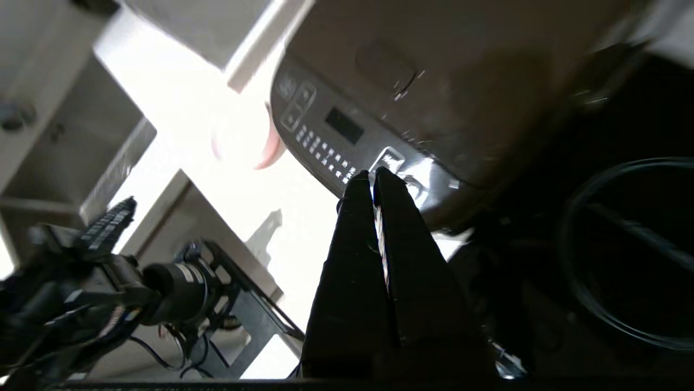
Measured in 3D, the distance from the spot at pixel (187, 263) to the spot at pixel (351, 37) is 17 inches.
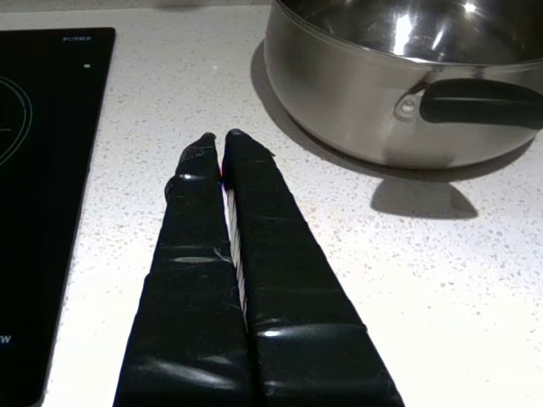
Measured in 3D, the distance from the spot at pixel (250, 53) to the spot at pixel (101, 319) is 11 inches.
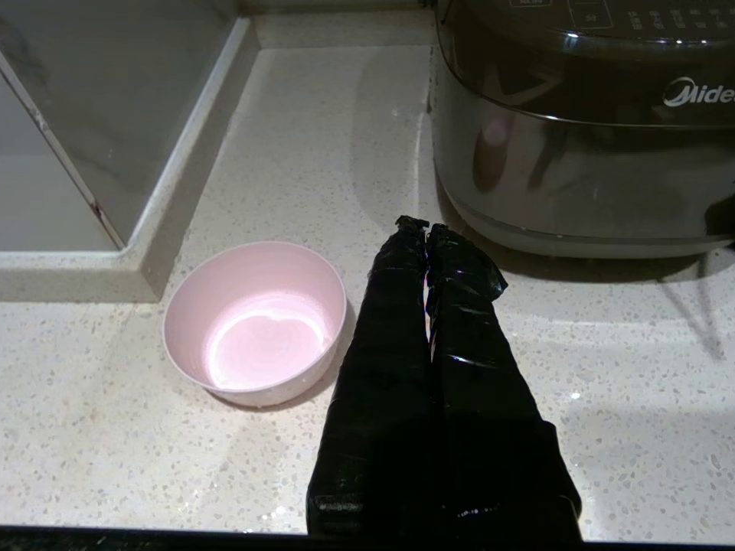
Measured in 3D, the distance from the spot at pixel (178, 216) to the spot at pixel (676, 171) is 14 inches.
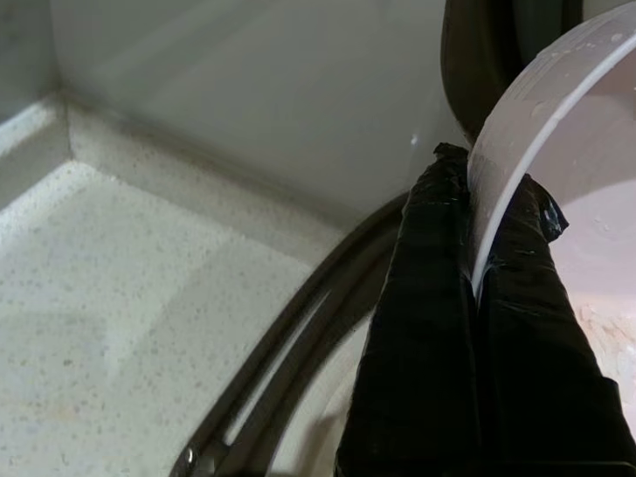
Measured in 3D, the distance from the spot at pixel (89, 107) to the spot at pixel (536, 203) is 14 inches.
